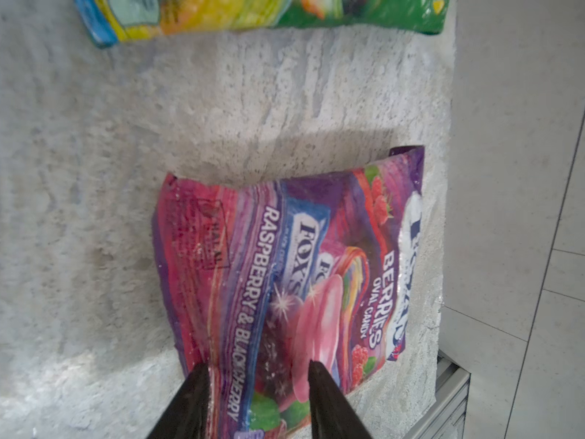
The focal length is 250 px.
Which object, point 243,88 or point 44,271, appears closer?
point 44,271

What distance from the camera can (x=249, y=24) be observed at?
80mm

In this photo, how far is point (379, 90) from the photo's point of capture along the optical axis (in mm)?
141

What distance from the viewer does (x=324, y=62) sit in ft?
0.385

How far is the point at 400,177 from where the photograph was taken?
123 mm

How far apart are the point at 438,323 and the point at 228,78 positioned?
0.267 m

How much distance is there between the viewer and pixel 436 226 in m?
0.208

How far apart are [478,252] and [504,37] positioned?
166 millimetres

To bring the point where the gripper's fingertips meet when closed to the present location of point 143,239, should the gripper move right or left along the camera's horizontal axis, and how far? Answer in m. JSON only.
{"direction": "left", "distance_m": 0.043}

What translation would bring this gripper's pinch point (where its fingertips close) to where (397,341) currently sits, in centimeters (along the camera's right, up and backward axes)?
(6.7, -0.6, -4.6)

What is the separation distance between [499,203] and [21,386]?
0.328 meters

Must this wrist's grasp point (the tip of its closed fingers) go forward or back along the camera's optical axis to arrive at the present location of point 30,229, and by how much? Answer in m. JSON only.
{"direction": "back", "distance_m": 0.027}

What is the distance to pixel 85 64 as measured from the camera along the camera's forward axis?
2.64 inches

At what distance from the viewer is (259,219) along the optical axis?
0.077 meters

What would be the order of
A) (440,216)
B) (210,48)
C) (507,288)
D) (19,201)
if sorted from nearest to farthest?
(19,201), (210,48), (440,216), (507,288)

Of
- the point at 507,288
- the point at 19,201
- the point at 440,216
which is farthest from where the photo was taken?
the point at 507,288

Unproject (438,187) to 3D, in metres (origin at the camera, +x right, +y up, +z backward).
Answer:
(0.105, 0.021, -0.197)

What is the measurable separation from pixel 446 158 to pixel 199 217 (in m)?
0.188

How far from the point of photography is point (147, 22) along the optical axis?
0.209ft

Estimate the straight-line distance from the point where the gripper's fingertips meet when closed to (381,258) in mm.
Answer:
69

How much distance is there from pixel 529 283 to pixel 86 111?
0.338 m

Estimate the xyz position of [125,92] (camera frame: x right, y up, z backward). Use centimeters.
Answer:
(-5.4, 3.8, -7.4)

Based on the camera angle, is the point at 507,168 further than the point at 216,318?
Yes

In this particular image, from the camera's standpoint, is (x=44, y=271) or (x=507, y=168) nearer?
(x=44, y=271)

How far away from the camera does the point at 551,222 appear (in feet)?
0.737

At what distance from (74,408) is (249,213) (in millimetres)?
97

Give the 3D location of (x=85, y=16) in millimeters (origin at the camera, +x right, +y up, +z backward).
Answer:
(-52, 47, -57)
